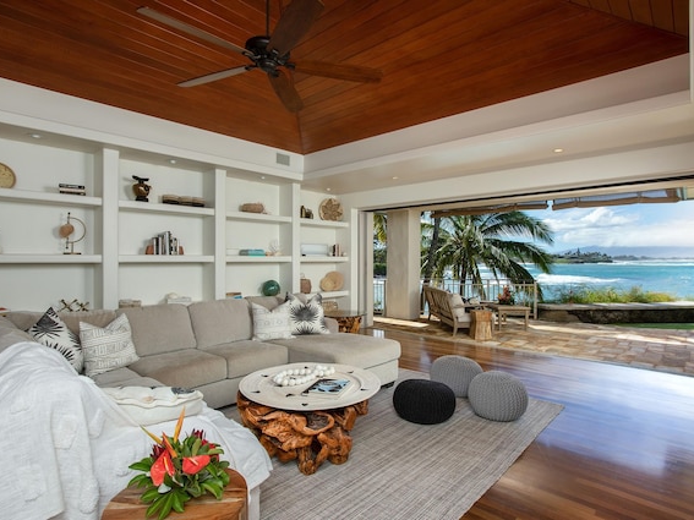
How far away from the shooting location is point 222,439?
75.3 inches

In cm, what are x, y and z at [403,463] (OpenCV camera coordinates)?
(37, 132, 257)

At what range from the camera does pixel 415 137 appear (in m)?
5.00

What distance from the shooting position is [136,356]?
11.4 ft

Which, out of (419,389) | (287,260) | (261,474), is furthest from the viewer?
(287,260)

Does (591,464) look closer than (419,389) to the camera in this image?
Yes

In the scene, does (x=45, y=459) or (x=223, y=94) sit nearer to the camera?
(x=45, y=459)

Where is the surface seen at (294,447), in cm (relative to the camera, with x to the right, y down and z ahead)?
(-32, 114, 244)

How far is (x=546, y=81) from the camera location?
3.84 m

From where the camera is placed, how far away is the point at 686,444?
9.05 feet

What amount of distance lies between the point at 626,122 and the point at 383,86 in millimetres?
2481

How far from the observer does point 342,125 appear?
5472 millimetres

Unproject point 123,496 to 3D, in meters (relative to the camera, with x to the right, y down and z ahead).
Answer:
(-0.74, 0.79, 1.36)

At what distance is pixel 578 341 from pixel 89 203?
23.5 ft

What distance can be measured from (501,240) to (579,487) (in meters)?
8.91

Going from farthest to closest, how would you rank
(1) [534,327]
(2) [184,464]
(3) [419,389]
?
(1) [534,327], (3) [419,389], (2) [184,464]

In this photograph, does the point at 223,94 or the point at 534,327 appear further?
the point at 534,327

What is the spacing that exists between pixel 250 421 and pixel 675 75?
4.31 metres

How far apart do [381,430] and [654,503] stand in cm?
172

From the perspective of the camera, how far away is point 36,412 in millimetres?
1451

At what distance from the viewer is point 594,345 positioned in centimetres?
611

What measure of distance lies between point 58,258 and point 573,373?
19.1ft

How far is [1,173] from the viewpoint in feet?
13.4
